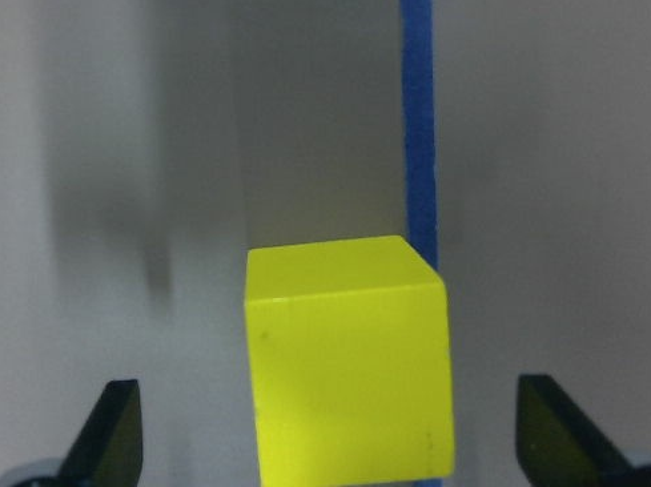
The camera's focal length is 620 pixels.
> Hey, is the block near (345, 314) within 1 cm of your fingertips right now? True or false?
false
